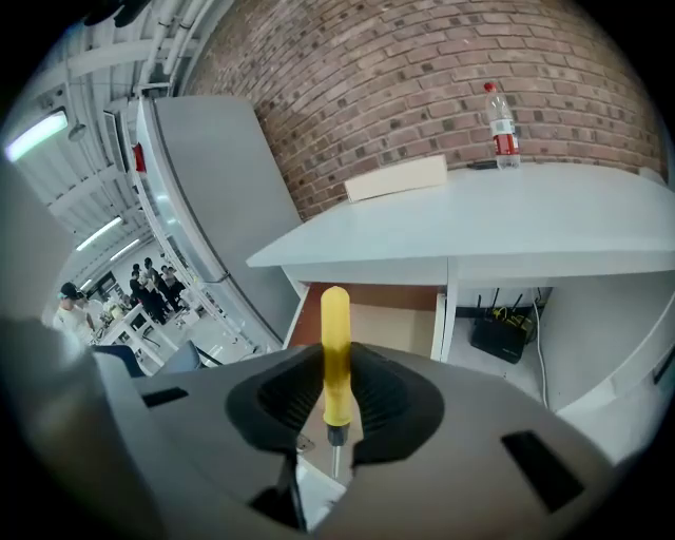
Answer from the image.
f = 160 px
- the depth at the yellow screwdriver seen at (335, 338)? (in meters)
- 0.106 m
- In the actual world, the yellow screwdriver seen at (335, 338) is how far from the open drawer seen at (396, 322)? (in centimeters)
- 26.1 cm
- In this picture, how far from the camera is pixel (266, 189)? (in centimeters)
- 68.6 cm
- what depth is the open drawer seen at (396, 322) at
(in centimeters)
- 32.2 cm
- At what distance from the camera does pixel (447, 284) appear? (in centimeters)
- 17.5 cm
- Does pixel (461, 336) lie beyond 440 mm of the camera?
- yes
